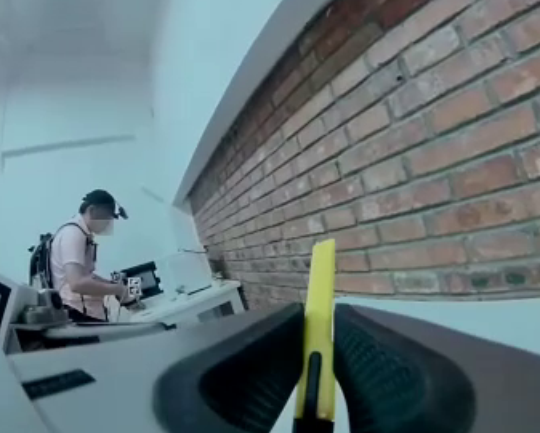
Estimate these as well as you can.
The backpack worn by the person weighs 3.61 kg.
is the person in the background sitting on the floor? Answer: No, not on the floor.
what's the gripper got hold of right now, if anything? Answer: It's holding a slim yellow and black utility knife between its two dark fingers.
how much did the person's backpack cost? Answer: I can't tell the backpack's price from a photo.
For the log: distance between the yellow utility knife @ (318, 339) and the surface at (138, 92)? Use a full sentence. Answer: The yellow utility knife @ (318, 339) and the surface at (138, 92) are 271.5 cm apart.
The surface at (486, 64) vs the yellow utility knife @ (318, 339): is the first one farther from the camera? Yes or no? Answer: yes
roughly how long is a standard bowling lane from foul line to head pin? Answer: About 18.3 m (60 ft)
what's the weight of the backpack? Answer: 3.61 kg
